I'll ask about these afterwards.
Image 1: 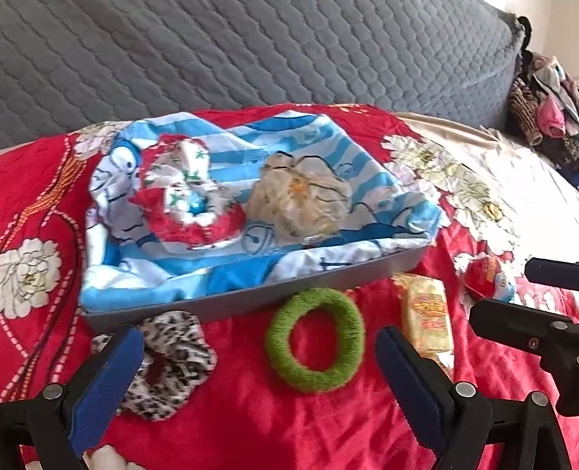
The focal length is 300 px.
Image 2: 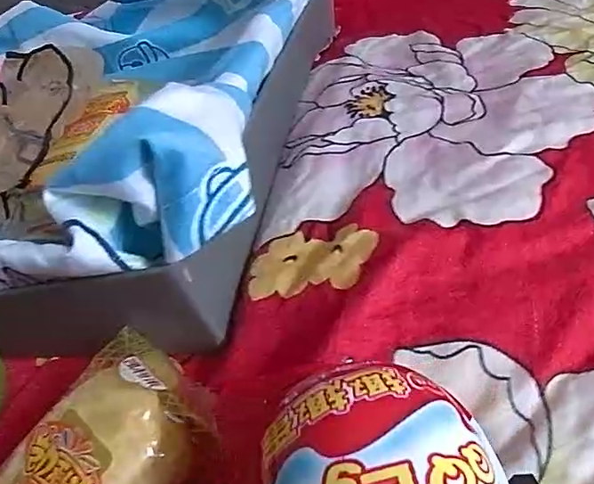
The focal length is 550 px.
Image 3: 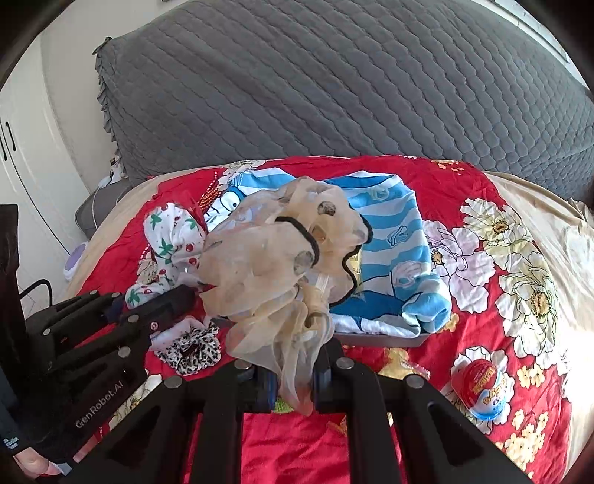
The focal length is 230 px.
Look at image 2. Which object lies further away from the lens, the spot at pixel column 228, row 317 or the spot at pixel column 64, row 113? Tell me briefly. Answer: Farther: the spot at pixel column 64, row 113
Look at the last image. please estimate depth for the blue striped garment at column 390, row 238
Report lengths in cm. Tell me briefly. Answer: It's 28.0 cm away.
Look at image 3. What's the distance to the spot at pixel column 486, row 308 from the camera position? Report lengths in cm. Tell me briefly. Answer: The spot at pixel column 486, row 308 sits about 19.4 cm away.
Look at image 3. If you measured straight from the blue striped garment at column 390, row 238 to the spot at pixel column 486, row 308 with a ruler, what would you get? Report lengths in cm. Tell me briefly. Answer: 15.7 cm or so.
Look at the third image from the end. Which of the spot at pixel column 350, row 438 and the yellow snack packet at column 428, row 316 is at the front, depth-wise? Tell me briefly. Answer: The spot at pixel column 350, row 438, by the look of it.
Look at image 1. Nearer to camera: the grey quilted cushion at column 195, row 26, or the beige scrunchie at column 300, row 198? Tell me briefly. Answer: The beige scrunchie is nearer.
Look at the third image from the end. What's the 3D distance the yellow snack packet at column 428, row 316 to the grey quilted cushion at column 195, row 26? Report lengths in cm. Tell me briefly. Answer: It's about 58.7 cm.
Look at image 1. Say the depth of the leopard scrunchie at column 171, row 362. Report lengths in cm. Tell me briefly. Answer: The camera is 17.2 cm from the leopard scrunchie at column 171, row 362.
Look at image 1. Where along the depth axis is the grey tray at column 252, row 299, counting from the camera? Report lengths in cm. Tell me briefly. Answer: That's 21.2 cm.
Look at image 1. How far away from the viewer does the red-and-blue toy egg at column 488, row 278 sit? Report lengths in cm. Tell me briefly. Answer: Looks like 24.3 cm.
